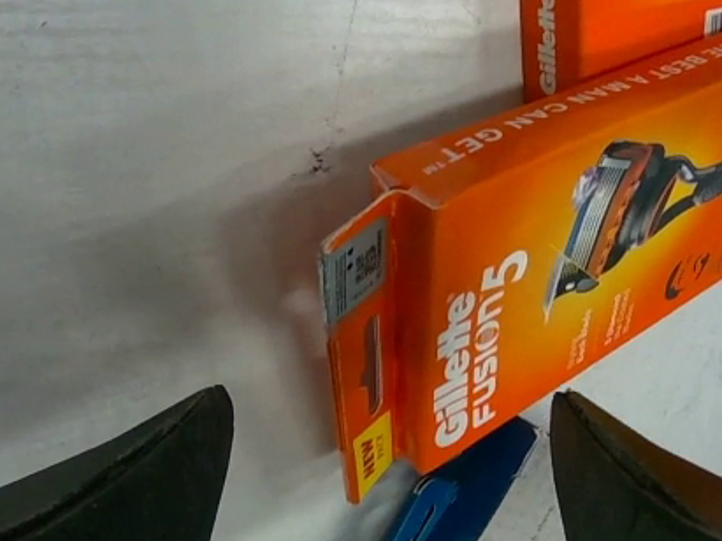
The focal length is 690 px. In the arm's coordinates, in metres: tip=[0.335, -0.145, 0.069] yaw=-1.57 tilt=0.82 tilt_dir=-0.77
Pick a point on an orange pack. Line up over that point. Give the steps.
Orange pack: pixel (527, 239)
Where the gripper would land: (345, 371)
Gap right in the picture ~ 0.050 m
Gap up in the picture ~ 0.027 m
Picture right, in the arm's axes = (cos(yaw), sin(yaw)) = (cos(-1.57), sin(-1.57)) = (0.001, -1.000)
Picture up, in the arm's axes = (-sin(yaw), cos(yaw)) = (1.000, 0.001)
Move = gap right * picture right + gap up * picture up = 0.050 * (0.001, -1.000) + 0.027 * (1.000, 0.001) = (0.027, -0.050) m
Target = tip + move = (0.335, -0.145) + (0.027, -0.050) = (0.362, -0.195) m
Length of the move = sqrt(0.027**2 + (-0.050)**2) = 0.057 m
Lined up already (within 0.02 m)? 0.057 >= 0.02, so no
